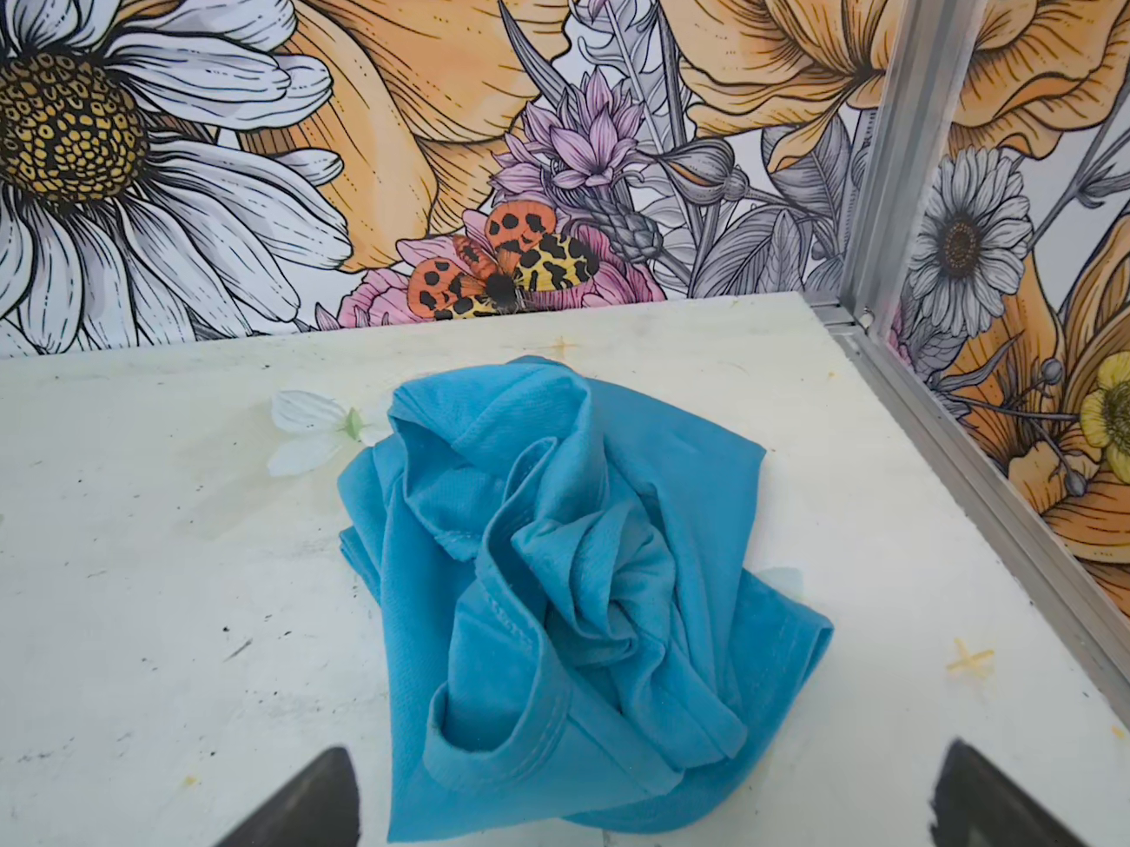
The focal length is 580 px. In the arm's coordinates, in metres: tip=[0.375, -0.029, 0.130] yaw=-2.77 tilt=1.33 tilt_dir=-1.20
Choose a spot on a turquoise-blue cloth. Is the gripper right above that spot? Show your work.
Turquoise-blue cloth: pixel (601, 668)
Going straight down, the gripper lands: below the picture
Offset right in the picture ≈ -0.013 m
Offset up in the picture ≈ 0.063 m
Picture right, in the arm's axes = (cos(yaw), sin(yaw)) = (cos(-2.77), sin(-2.77)) = (-0.932, -0.363)
Picture up, in the arm's axes = (-sin(yaw), cos(yaw)) = (0.363, -0.932)
Move = offset right · picture right + offset up · picture up = -0.013 · (-0.932, -0.363) + 0.063 · (0.363, -0.932) = (0.035, -0.054) m
Target = tip + move = (0.375, -0.029) + (0.035, -0.054) = (0.410, -0.083) m
Length of the move = √(0.035² + (-0.054)²) = 0.064 m
Lined up (within 0.02 m)? 0.064 ≥ 0.02, so no
